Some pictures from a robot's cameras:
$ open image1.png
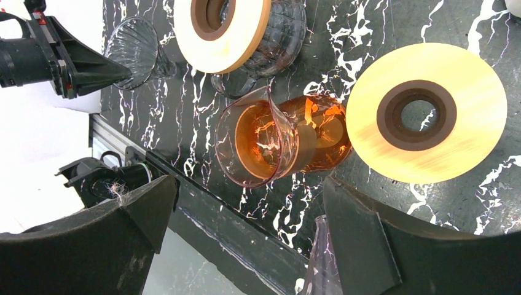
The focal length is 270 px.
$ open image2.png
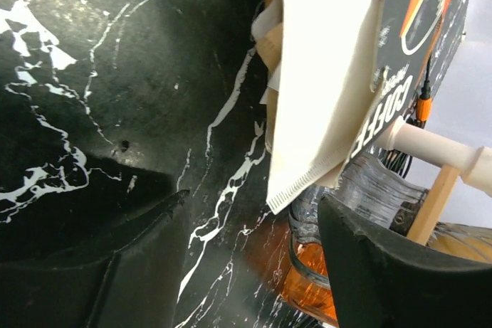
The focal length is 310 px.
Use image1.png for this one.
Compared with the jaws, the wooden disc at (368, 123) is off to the right.
